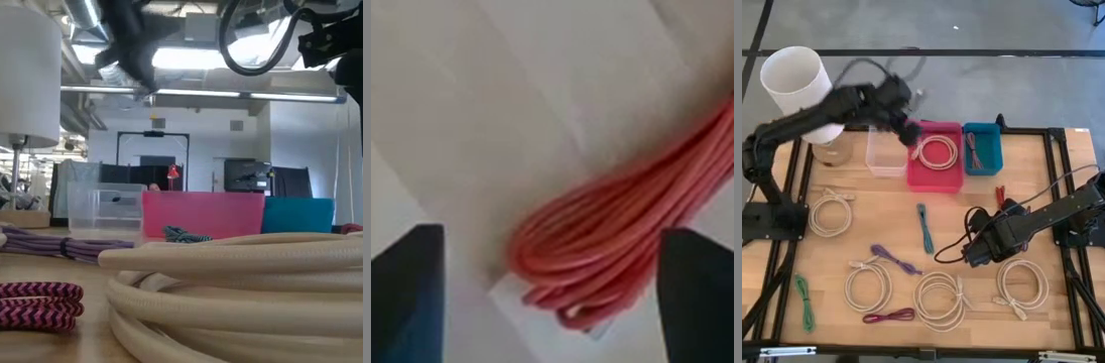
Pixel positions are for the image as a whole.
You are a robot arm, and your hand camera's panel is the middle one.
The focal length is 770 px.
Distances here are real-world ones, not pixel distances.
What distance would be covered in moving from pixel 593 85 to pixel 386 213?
72 mm

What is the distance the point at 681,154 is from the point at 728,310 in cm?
15.0

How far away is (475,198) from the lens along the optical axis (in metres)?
0.216

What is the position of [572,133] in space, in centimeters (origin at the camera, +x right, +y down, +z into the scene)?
(0.5, -1.5, 22.7)

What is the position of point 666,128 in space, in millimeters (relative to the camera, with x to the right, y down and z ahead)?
(35, -17, 242)

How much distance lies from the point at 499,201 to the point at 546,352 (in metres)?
0.049

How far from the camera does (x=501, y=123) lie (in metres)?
0.216

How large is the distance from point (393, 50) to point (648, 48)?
0.263 ft

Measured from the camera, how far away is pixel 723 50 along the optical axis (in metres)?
0.248

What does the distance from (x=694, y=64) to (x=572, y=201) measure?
61mm

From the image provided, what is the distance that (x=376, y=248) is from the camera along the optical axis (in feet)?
0.671

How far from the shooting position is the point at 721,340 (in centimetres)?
8.8

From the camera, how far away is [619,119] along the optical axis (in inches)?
9.20

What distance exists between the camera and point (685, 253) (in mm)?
99

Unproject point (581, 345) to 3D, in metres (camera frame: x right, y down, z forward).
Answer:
(0.008, 0.050, 0.239)

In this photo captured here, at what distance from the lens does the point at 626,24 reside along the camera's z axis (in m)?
0.230

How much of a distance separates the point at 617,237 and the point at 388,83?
0.076 meters

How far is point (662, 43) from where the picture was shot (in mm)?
237
